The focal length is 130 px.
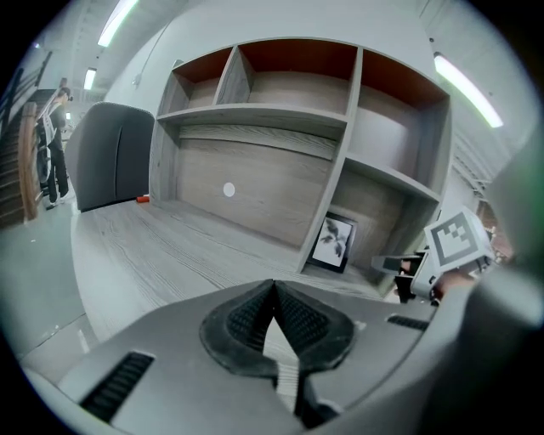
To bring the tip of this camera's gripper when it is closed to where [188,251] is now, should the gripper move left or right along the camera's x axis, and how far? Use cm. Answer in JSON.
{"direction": "left", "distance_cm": 19.7}

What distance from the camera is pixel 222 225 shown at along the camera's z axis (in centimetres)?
41.4

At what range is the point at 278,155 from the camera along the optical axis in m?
0.35

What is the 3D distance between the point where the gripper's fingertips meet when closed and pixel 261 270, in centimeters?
17.5

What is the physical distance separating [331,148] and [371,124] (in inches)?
5.78

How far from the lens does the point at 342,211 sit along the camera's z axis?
343 millimetres

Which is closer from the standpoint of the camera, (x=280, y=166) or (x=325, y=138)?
(x=325, y=138)

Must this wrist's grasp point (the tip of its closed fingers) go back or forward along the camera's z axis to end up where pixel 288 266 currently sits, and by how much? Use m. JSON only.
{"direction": "forward", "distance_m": 0.194}

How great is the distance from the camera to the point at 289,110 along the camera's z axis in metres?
0.20

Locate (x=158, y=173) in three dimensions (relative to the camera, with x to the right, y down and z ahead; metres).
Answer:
(-0.460, -0.179, 0.409)

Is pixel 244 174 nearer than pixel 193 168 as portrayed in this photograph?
Yes

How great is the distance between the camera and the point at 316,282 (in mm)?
268

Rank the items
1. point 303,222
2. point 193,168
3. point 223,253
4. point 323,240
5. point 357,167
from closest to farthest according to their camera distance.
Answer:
point 357,167 < point 223,253 < point 323,240 < point 303,222 < point 193,168

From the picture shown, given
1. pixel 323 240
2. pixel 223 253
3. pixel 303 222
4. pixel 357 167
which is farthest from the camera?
pixel 303 222

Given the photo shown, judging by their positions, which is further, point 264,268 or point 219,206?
point 219,206

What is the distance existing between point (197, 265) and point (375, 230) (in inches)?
18.65

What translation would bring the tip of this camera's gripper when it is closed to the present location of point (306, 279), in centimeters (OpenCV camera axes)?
(7.2, 8.9, 16.4)

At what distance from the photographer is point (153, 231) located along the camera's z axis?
0.28 metres

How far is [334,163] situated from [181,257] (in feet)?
1.22

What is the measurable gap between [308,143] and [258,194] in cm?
21.2

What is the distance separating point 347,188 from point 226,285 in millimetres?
374

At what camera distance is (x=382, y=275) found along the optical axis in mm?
281

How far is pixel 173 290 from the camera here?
16.5 cm

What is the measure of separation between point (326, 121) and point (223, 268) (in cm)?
36.0

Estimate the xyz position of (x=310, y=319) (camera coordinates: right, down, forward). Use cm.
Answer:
(2.3, 6.0, 6.2)

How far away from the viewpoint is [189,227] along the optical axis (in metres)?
0.35

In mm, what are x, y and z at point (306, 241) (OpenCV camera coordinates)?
(83, 58, 296)
